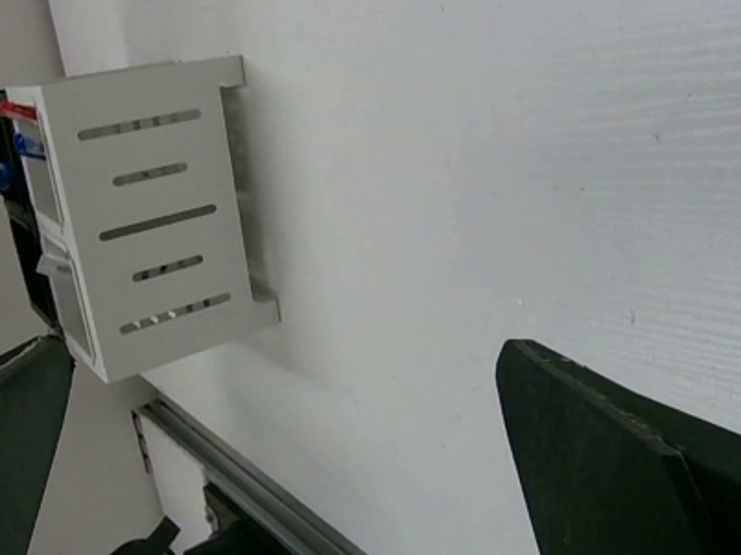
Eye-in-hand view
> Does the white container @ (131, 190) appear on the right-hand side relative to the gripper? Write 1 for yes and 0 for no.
0
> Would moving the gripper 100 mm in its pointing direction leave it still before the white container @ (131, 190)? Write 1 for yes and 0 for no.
1
